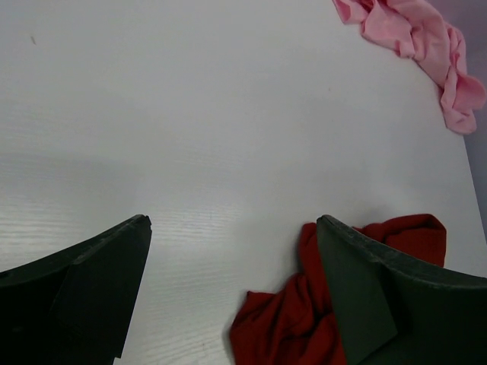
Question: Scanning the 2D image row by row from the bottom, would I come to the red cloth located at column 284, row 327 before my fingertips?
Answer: Yes.

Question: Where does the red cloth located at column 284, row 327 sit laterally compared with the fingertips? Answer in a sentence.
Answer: The left/right gap between the gripper fingers and the red cloth located at column 284, row 327 measures 0.044 meters to the right.

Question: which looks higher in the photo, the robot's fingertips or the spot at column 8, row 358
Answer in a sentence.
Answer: The robot's fingertips are higher in the photo.

